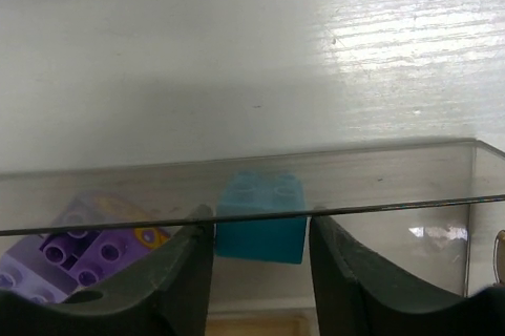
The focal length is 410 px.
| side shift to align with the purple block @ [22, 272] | Left 97 mm. |
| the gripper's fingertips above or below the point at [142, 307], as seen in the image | Above. |
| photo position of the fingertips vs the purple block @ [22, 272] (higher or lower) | Higher. |
